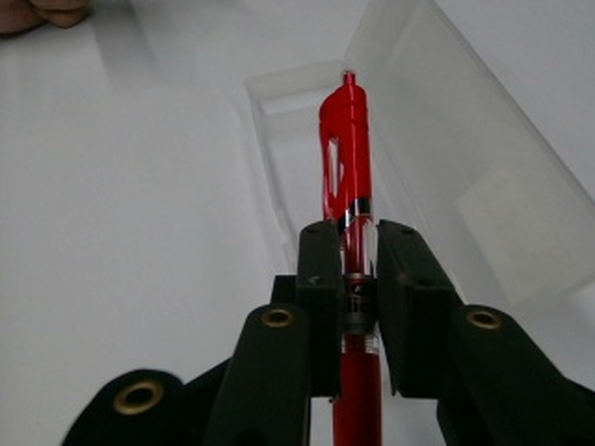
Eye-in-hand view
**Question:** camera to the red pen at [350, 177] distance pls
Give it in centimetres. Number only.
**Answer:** 9.5

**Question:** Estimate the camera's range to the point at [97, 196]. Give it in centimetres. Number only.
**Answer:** 26.2

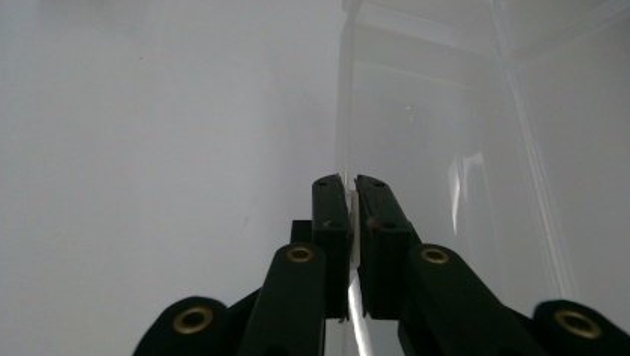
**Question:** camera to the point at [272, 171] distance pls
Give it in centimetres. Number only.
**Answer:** 17.6

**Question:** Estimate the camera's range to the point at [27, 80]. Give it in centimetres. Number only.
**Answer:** 18.9

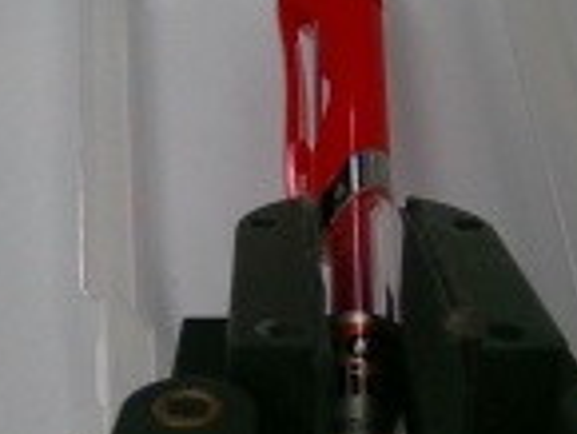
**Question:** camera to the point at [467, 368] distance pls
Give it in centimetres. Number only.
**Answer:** 7.0

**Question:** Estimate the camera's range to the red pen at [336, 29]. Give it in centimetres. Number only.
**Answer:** 10.2

